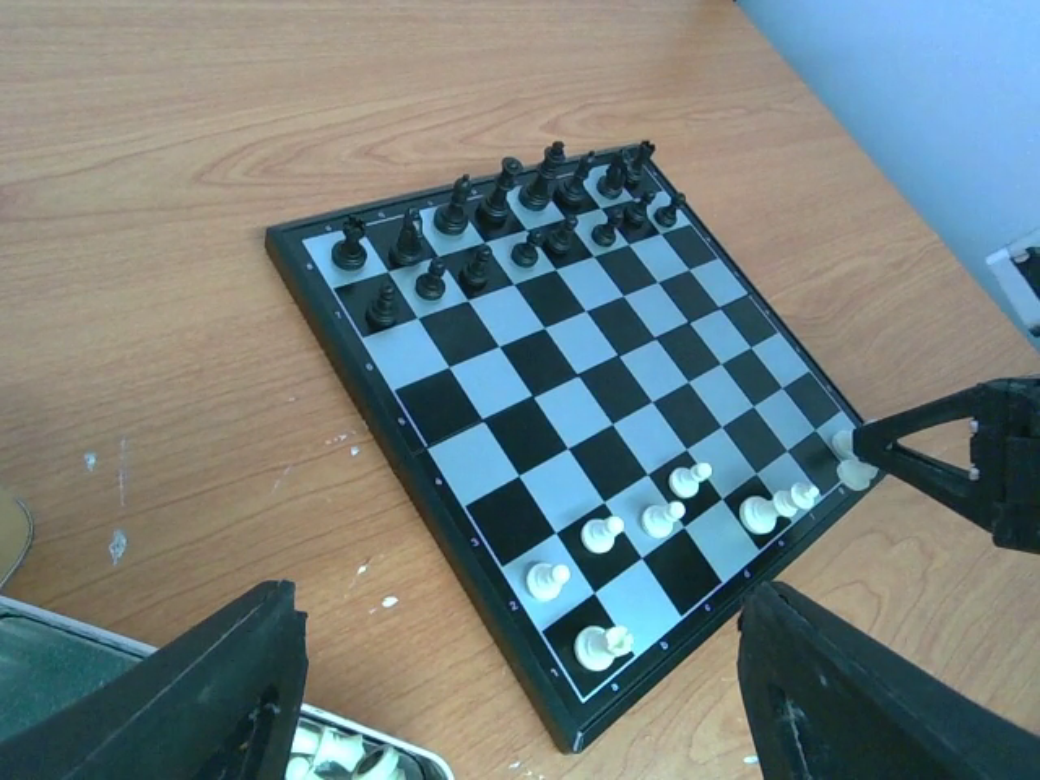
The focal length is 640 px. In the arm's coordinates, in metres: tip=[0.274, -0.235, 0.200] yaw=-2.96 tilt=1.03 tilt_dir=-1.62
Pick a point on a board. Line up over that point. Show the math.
Board: at (532, 405)
Spot straight below the gripper: (355, 720)
Gap right in the picture ≈ 0.068 m
Gap up in the picture ≈ 0.144 m
Picture right, in the arm's axes = (cos(yaw), sin(yaw)) = (cos(-2.96), sin(-2.96)) = (-0.984, -0.181)
Picture up, in the arm's axes = (-sin(yaw), cos(yaw)) = (0.181, -0.984)
Move = gap right · picture right + gap up · picture up = 0.068 · (-0.984, -0.181) + 0.144 · (0.181, -0.984) = (-0.041, -0.154) m
Target = tip + move = (0.274, -0.235) + (-0.041, -0.154) = (0.233, -0.389) m
Length of the move = √((-0.041)² + (-0.154)²) = 0.159 m
Lined up already (within 0.02 m)? 0.159 ≥ 0.02, so no
